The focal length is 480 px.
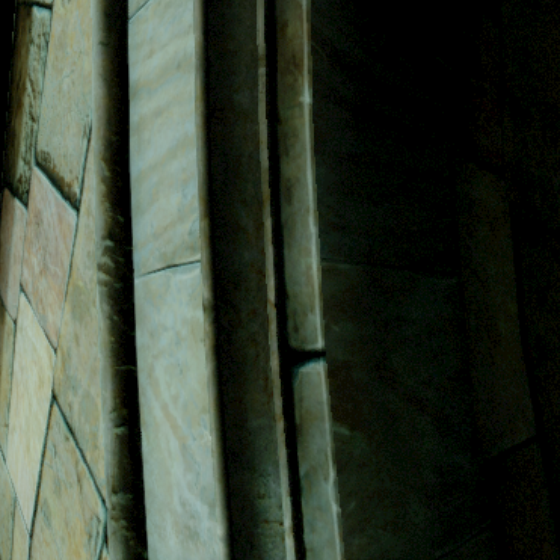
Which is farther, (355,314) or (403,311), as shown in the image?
(403,311)

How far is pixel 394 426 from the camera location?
3.05 ft

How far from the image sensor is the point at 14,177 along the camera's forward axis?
2.44 m

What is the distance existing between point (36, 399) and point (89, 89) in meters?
1.23

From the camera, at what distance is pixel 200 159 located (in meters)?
0.91

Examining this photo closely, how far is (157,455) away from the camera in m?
1.02

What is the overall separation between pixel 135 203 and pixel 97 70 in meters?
0.31

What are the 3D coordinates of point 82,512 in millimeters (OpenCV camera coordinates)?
(-652, 788, 1683)

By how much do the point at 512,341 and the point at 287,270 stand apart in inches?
41.9

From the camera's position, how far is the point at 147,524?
1.05 m

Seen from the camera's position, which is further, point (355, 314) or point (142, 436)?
point (142, 436)

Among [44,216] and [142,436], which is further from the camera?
[44,216]

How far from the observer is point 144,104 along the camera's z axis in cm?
112

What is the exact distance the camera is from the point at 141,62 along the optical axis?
114cm

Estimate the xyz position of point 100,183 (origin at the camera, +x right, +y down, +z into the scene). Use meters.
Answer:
(-0.39, -0.21, 1.14)

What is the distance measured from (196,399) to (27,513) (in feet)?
5.70

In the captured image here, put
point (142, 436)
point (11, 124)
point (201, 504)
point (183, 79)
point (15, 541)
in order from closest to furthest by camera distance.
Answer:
point (201, 504), point (183, 79), point (142, 436), point (15, 541), point (11, 124)

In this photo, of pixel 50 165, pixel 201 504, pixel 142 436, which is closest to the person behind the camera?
pixel 201 504

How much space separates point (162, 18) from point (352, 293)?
2.27 feet

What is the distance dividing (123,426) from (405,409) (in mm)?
600

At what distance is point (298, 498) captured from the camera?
2.75 ft

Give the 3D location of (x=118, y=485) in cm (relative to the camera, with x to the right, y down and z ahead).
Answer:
(-33, 43, 104)

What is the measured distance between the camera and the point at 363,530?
83 cm
